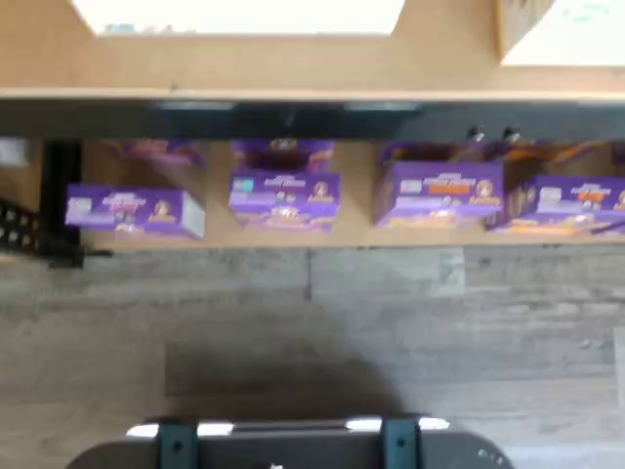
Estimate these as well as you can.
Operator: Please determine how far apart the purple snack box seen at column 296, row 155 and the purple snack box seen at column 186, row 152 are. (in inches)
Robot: 6.5 in
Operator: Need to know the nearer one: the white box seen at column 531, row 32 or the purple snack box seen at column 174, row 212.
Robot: the white box
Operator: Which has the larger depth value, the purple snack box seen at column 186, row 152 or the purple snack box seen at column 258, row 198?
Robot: the purple snack box seen at column 186, row 152
